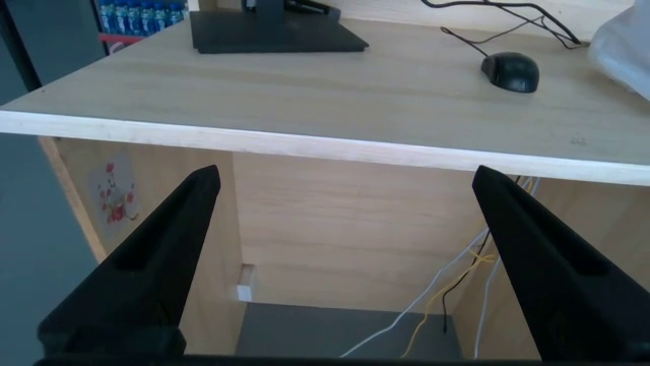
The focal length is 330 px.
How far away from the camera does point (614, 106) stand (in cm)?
33.0

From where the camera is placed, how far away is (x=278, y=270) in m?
0.999

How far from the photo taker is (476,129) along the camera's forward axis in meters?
0.271

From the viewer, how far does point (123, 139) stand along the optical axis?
0.815 ft

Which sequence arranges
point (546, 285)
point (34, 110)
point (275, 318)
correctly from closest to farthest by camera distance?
point (546, 285) < point (34, 110) < point (275, 318)

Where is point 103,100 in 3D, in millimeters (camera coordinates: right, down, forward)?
(-177, -71, 262)

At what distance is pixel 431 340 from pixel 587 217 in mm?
623

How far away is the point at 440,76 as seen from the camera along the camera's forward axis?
0.367m

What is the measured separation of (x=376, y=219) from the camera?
2.812 feet

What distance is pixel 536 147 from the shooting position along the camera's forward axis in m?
0.255

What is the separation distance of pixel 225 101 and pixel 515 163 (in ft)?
0.776

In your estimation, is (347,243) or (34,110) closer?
(34,110)

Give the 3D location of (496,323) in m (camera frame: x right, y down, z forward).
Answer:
(0.452, 0.354, 0.868)

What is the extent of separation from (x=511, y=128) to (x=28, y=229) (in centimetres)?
157.6

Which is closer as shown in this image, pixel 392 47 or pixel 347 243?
pixel 392 47

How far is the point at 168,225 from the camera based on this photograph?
0.096 meters

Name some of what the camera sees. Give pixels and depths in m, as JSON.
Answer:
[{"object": "counter", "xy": [305, 90], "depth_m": 0.312}]

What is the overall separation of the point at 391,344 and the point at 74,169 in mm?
994
